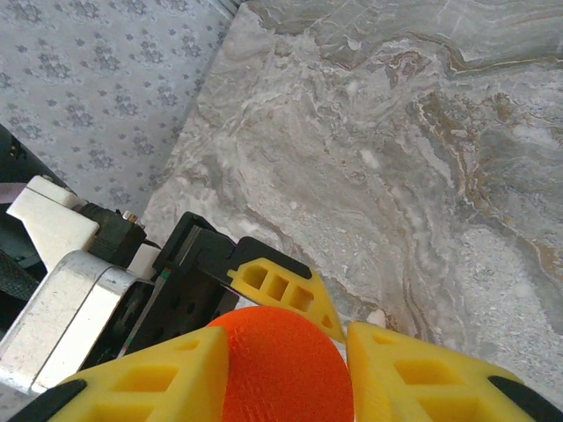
Q1. left or right of the gripper, the marble near (385, 149)?
A1. right

